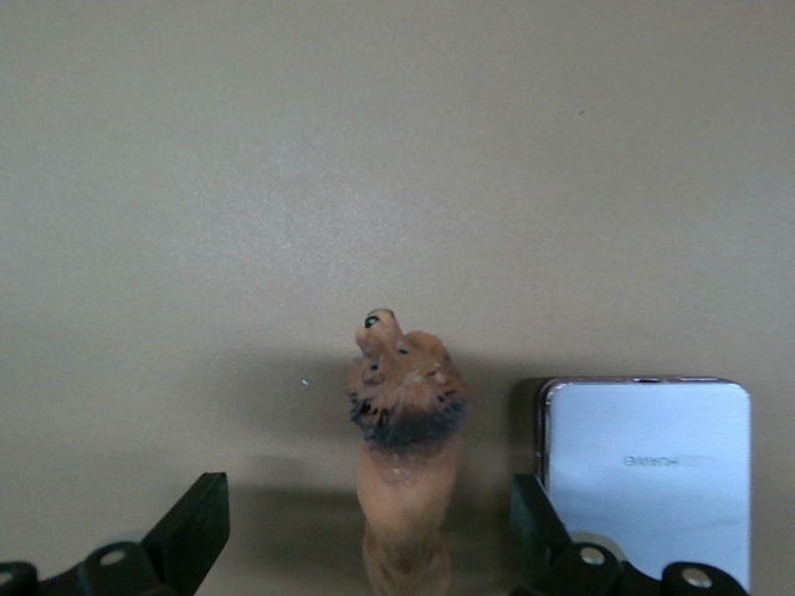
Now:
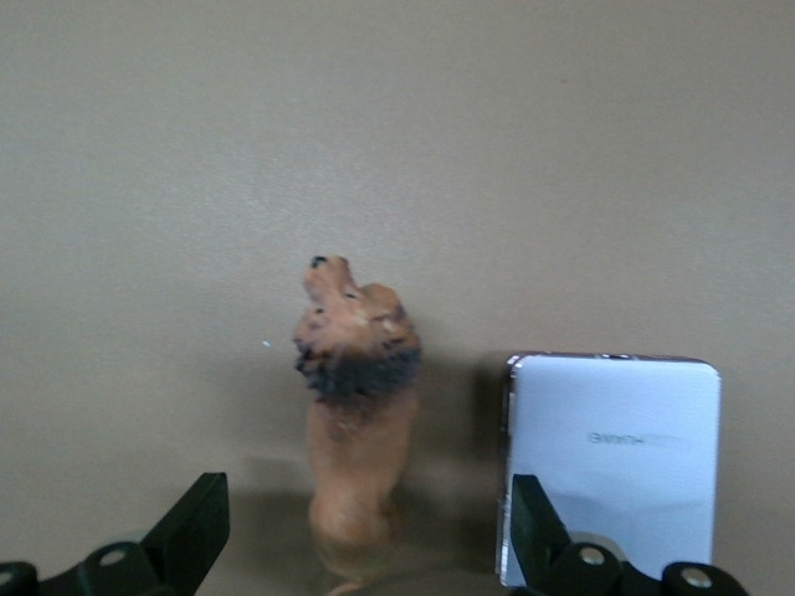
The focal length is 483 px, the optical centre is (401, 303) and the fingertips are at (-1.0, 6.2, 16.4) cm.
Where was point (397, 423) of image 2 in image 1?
[449, 465]
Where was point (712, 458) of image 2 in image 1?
[745, 476]
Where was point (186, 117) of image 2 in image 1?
[217, 165]
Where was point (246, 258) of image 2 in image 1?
[281, 300]
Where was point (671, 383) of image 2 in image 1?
[702, 404]
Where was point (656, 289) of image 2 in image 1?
[681, 310]
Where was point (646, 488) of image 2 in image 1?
[683, 508]
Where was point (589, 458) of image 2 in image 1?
[626, 481]
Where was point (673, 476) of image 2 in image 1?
[709, 494]
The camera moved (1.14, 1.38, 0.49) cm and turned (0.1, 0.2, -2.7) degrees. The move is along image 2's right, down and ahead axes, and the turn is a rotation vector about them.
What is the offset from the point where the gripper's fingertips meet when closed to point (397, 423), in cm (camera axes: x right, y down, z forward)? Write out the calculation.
Same point in image 1: (449, 465)
Lens distortion: small
Without the rotation = (449, 465) rotated by (-0.1, -0.2, 2.7) degrees = (440, 468)
Parallax in y = 468 − 423 = 45 px
Pixels from centre = 468 − 303 = 165 px
Depth = (focal length × move down − pixels from centre × move ahead) / parallax = (483 × 1.38 − 165 × 0.49) / 45 = (666.54 − 80.85) / 45 = 585.69 / 45 = 13.0 cm
Right of the camera = (x − centre x) × depth / focal length = (397 − 401) × 13.0 / 483 = -0.1 cm
Down from the camera = (y − centre y) × depth / focal length = (423 − 303) × 13.0 / 483 = 3.2 cm
From the fingertips = (right, down, depth) − fingertips = (-0.1, 3.2, 13.0) − (-1.0, 6.2, 16.4) = (0.9, -3.0, -3.4) cm
Is that point where the fingertips would close? no
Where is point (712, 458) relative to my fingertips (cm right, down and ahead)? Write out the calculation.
Same point in image 1: (745, 476)
Lens distortion: small
Without the rotation = (745, 476) rotated by (-0.1, -0.2, 2.7) degrees = (734, 492)
Parallax in y = 492 − 458 = 34 px
Pixels from centre = 492 − 303 = 189 px
Depth = (focal length × move down − pixels from centre × move ahead) / parallax = (483 × 1.38 − 189 × 0.49) / 34 = (666.54 − 92.61) / 34 = 573.93 / 34 = 16.9 cm
Right of the camera = (x − centre x) × depth / focal length = (712 − 401) × 16.9 / 483 = 10.9 cm
Down from the camera = (y − centre y) × depth / focal length = (458 − 303) × 16.9 / 483 = 5.4 cm
From the fingertips = (right, down, depth) − fingertips = (10.9, 5.4, 16.9) − (-1.0, 6.2, 16.4) = (11.9, -0.8, 0.5) cm
Is that point where the fingertips would close? no
